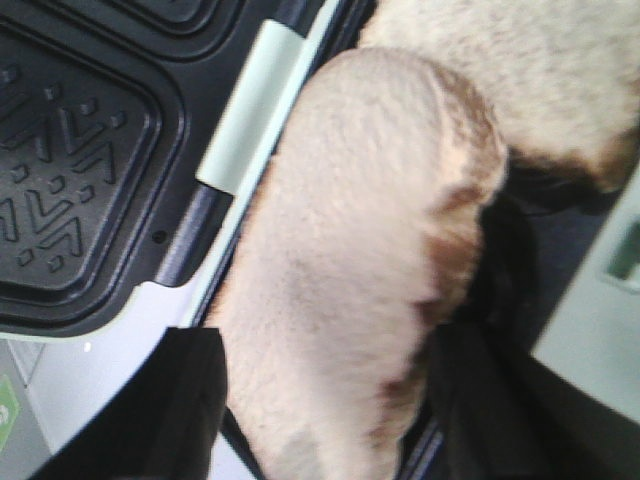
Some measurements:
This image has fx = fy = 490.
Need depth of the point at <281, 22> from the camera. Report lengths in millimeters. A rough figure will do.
219
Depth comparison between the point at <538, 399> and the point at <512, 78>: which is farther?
point at <512, 78>
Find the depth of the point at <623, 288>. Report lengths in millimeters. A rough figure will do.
122
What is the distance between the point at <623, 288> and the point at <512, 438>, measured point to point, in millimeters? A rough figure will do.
65
